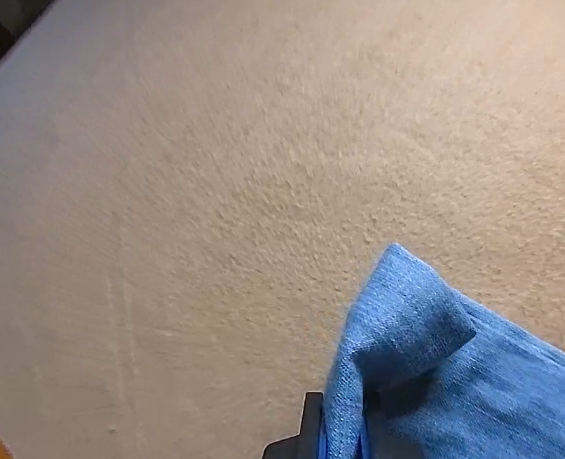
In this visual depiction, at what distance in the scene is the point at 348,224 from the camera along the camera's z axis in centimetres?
17.7

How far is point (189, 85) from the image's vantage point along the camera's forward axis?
244 mm

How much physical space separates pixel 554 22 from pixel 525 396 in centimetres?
20.2

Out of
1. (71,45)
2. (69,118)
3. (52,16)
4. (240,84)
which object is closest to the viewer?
(240,84)

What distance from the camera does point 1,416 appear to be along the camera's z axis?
0.204m

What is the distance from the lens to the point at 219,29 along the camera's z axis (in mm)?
259

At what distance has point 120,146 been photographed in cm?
24.3

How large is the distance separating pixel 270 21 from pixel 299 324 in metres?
0.185

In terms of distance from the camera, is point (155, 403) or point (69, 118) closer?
point (155, 403)

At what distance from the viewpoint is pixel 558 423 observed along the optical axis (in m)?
0.112

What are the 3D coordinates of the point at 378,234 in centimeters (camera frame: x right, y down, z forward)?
(3.9, 0.2, 17.1)

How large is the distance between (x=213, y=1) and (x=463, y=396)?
0.944ft

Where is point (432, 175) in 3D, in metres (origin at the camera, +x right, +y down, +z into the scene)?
(0.062, -0.024, 0.174)

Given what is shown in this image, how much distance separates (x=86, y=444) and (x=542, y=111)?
0.890 feet

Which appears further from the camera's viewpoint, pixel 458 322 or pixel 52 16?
pixel 52 16

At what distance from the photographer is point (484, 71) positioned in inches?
7.38

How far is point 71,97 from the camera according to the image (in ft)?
0.948

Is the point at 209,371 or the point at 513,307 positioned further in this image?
the point at 209,371

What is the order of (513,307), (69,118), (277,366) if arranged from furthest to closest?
(69,118), (277,366), (513,307)

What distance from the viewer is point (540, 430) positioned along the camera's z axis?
0.114 metres

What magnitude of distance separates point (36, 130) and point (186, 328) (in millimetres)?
220

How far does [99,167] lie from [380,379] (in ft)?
0.672

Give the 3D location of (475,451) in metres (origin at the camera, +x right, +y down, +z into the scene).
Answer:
(0.064, 0.073, 0.120)
